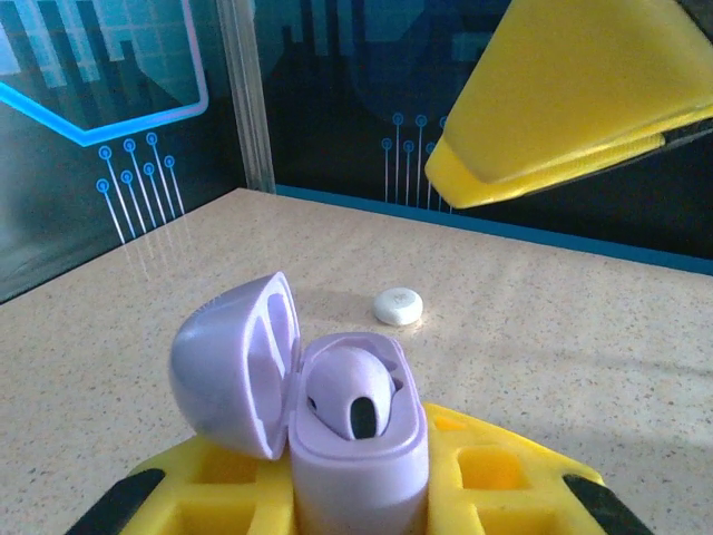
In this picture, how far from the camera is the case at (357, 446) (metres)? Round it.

Approx. 0.06 meters

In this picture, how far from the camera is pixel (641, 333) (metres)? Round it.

Approx. 0.40 meters

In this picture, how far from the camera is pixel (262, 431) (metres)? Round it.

Approx. 0.06 meters

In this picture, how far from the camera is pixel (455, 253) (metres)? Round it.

Approx. 0.55 meters

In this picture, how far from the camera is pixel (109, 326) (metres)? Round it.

Approx. 0.45 meters

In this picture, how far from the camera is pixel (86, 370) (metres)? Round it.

Approx. 0.39 meters

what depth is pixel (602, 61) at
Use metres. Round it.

Approx. 0.06 meters

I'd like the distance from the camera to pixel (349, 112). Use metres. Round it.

Approx. 0.68 meters

